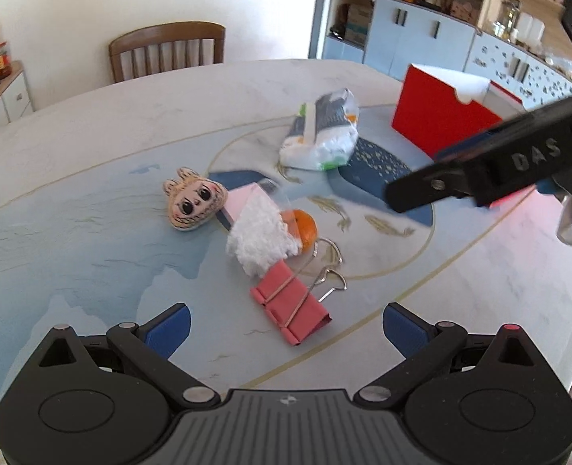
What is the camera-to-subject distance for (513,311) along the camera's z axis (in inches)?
8.65

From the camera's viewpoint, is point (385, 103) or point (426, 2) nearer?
point (385, 103)

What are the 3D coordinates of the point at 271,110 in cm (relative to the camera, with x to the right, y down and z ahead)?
(-2.1, -18.2, 42.4)

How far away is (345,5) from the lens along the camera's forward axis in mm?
2359

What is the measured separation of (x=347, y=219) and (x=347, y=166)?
8.9 centimetres

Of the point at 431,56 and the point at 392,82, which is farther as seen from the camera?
the point at 431,56

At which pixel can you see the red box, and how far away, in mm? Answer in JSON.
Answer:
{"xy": [442, 115], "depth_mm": 343}

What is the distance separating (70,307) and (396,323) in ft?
0.74

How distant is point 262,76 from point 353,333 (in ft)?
1.68

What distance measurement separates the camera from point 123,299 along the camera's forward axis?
0.650 feet

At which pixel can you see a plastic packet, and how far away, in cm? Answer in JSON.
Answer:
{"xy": [323, 131], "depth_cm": 29.4}

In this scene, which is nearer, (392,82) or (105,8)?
(392,82)

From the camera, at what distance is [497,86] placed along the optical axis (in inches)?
17.63

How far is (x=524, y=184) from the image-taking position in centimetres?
8.7

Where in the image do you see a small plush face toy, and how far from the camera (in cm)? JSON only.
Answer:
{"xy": [193, 202], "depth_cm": 23.9}

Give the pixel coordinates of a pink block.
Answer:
(242, 202)

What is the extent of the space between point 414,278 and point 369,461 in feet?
0.73

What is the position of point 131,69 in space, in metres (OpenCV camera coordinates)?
(-0.603, -0.635, 0.935)

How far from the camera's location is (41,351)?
0.209ft

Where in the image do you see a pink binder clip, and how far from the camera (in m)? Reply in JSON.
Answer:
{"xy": [291, 308], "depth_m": 0.193}

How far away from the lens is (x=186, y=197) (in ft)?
0.78

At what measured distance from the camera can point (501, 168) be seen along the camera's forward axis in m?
0.09
